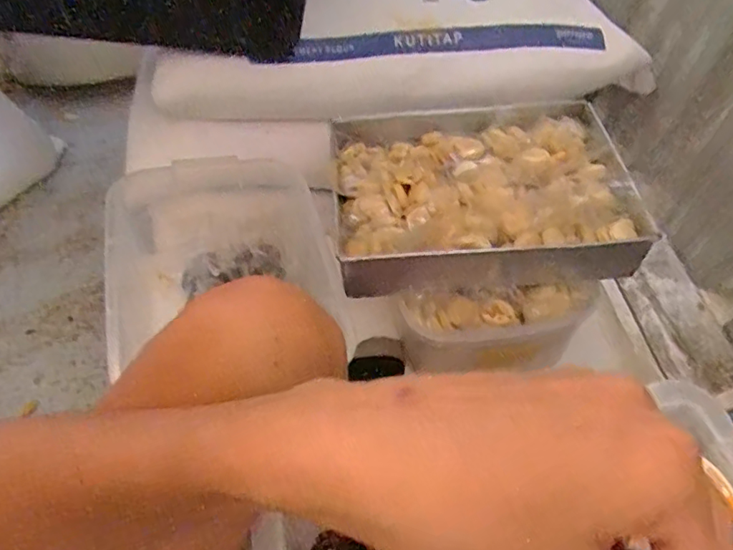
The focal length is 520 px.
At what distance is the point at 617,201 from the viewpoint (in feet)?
1.81

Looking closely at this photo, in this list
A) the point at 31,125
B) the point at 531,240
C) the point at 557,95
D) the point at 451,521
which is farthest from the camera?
the point at 31,125

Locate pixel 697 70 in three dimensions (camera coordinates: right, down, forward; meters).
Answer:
(0.452, -0.279, 0.711)

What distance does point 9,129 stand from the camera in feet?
3.12

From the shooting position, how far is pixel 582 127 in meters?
0.66

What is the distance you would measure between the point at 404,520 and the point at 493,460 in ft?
0.09

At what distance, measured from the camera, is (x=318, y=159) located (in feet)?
2.56

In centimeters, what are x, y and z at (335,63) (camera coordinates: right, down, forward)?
(-4.2, -28.8, 71.0)

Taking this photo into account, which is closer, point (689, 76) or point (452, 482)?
point (452, 482)

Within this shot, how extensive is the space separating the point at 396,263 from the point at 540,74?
395mm

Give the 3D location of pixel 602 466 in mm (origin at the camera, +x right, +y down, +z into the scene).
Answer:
(57, 46, 126)

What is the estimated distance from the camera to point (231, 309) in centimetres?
24.1

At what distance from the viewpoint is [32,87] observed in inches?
49.28

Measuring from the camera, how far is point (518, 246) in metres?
0.53

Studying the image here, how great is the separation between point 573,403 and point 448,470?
0.124 feet

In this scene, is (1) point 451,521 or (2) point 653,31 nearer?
(1) point 451,521

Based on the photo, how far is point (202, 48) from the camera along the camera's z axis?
2.367 ft

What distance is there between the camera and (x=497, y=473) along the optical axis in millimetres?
128

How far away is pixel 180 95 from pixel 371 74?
10.27 inches

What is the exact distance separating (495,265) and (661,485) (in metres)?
0.44

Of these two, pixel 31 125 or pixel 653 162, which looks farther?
pixel 31 125

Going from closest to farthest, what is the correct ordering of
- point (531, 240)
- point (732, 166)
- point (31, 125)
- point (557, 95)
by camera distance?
point (531, 240) < point (732, 166) < point (557, 95) < point (31, 125)

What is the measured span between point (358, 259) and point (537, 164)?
0.842 ft
